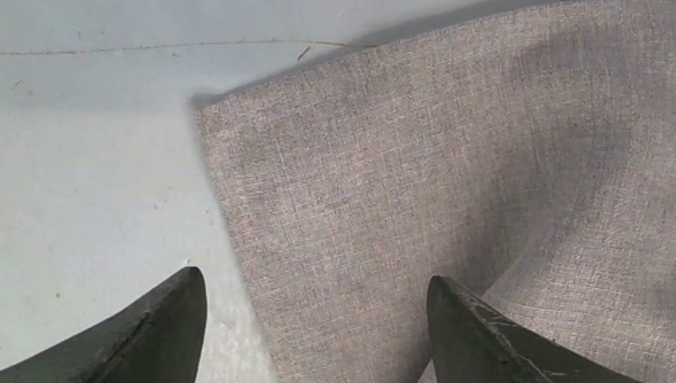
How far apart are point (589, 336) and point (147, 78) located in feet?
0.589

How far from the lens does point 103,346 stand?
9.2 cm

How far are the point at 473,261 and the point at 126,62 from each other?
0.496ft

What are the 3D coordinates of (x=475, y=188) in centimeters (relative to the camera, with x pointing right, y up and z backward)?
(5.4, 0.1, -22.8)

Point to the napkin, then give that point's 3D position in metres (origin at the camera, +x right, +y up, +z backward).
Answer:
[577,194], at (0.086, -0.001, -0.210)

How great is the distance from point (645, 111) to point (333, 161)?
11.5 centimetres

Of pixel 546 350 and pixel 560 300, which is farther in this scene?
pixel 560 300

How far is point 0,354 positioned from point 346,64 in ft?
0.548

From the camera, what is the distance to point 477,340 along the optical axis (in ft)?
0.329

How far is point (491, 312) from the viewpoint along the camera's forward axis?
0.380 ft

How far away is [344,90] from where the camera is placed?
0.207m

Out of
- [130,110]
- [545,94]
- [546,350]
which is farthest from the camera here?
[545,94]

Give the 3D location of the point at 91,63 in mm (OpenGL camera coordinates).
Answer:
(-81, 42, -189)

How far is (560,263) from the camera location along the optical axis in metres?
0.206

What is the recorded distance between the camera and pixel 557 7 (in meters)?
0.210

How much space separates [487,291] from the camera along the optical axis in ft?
0.721

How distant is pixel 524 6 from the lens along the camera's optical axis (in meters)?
0.213

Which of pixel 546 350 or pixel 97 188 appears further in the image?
pixel 97 188
